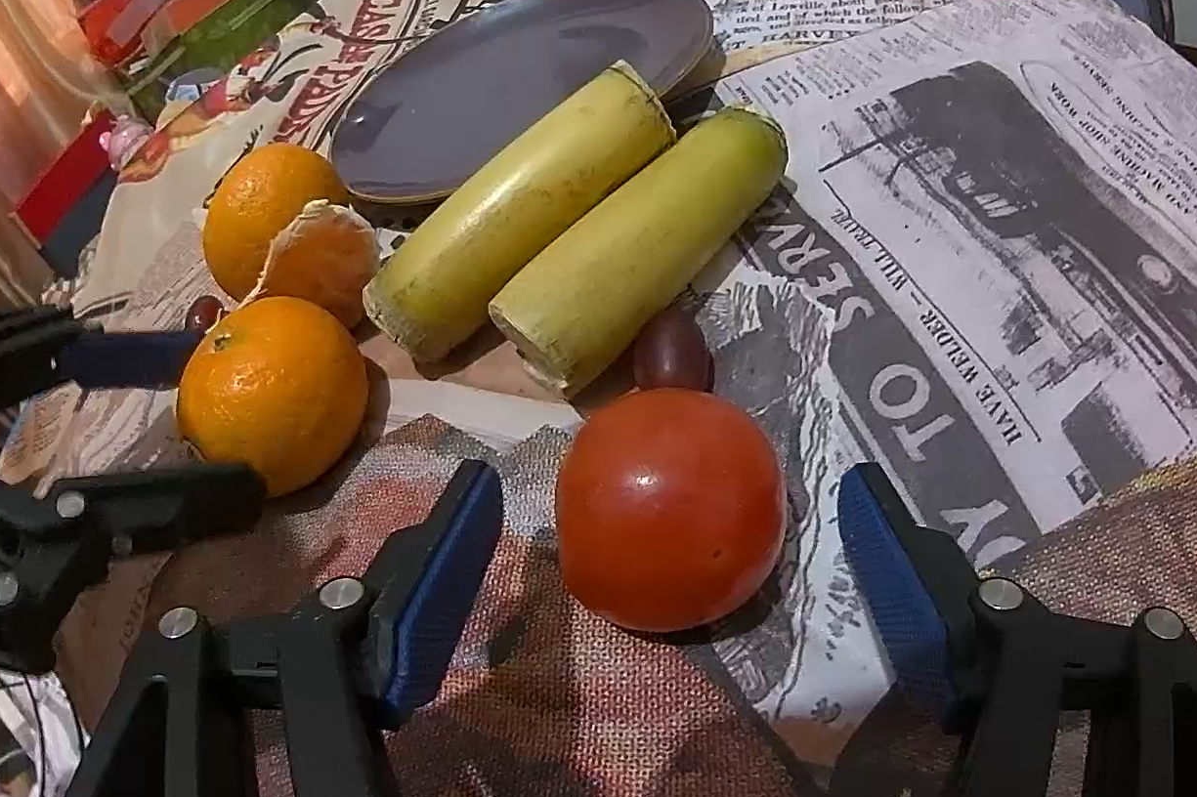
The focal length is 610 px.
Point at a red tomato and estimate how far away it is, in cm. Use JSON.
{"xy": [670, 499], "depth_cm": 9.7}
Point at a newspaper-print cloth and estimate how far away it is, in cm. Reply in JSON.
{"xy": [1028, 274], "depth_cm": 15.6}
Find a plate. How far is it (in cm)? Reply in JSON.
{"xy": [480, 81], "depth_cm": 29.0}
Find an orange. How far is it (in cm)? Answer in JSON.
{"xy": [274, 389], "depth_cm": 13.2}
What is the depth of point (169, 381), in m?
0.188
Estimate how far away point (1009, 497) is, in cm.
12.1
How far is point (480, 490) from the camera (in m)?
0.096
